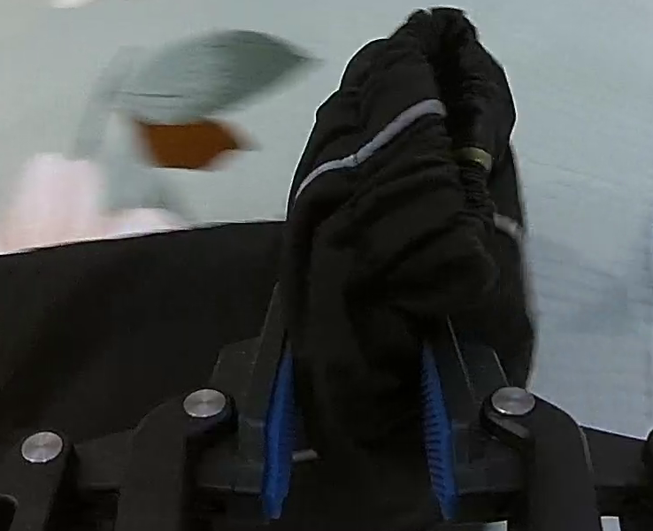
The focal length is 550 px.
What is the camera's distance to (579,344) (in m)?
0.178

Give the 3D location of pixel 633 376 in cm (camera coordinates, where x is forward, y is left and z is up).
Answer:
(16.7, -10.5, -4.3)

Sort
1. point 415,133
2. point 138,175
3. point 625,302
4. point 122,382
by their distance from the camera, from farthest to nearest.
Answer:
point 138,175 > point 122,382 > point 625,302 > point 415,133

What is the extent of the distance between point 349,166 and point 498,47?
17.8 centimetres

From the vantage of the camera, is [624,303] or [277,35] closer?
[624,303]

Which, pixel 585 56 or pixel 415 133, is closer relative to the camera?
pixel 415 133

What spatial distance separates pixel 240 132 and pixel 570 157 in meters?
0.156

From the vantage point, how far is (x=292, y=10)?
0.289m

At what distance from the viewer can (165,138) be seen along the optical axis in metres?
0.277

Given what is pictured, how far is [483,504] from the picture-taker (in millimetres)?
70

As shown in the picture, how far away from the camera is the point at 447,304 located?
3.66 inches

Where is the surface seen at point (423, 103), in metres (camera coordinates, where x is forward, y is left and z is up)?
(0.100, -0.019, 0.031)

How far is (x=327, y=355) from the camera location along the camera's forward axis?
0.324 feet

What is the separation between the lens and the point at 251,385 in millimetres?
85

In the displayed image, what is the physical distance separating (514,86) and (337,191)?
0.163 metres

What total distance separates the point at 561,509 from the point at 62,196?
0.964 ft

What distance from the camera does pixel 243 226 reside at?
0.225 metres

